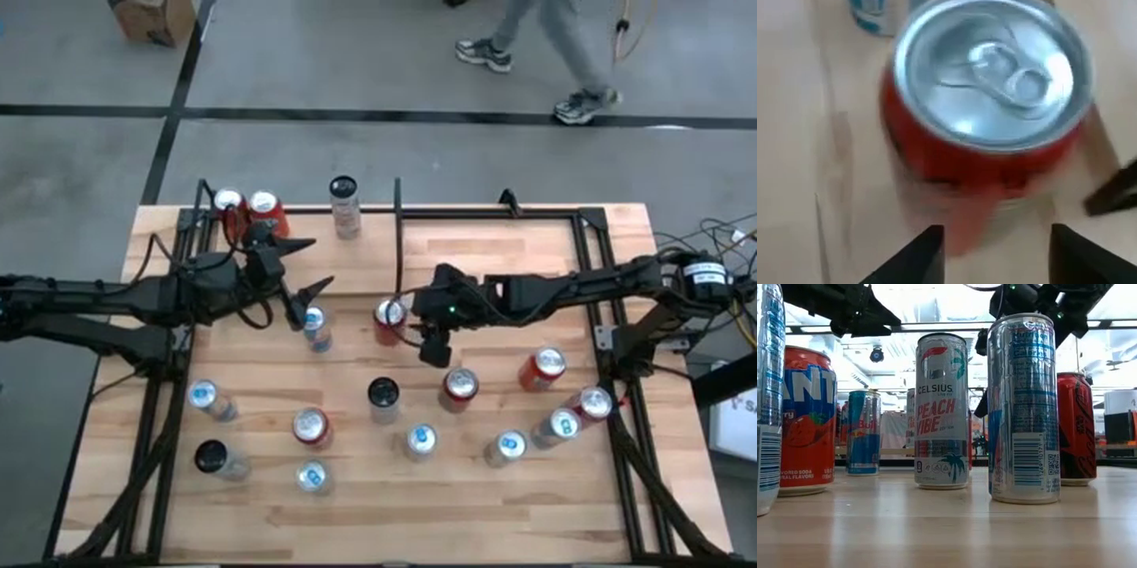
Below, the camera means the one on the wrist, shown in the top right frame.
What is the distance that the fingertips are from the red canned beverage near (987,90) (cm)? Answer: 4.3 cm
